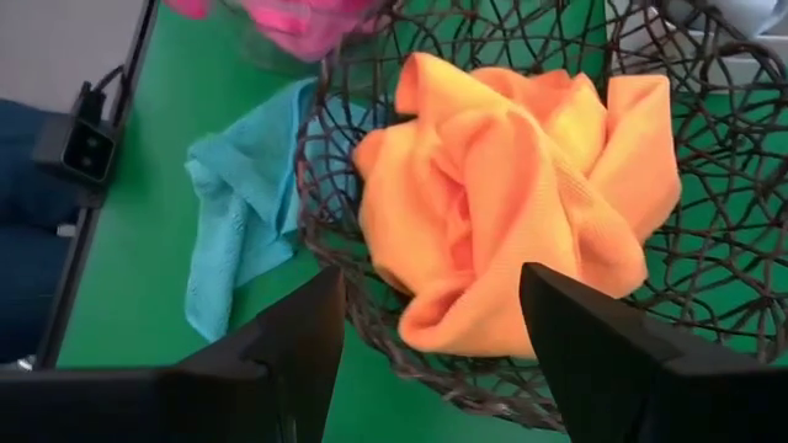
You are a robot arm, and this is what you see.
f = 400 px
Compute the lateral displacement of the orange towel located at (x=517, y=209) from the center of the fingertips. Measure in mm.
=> Something like 50mm right.
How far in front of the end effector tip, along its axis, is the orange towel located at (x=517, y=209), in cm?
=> It's 9.0cm.
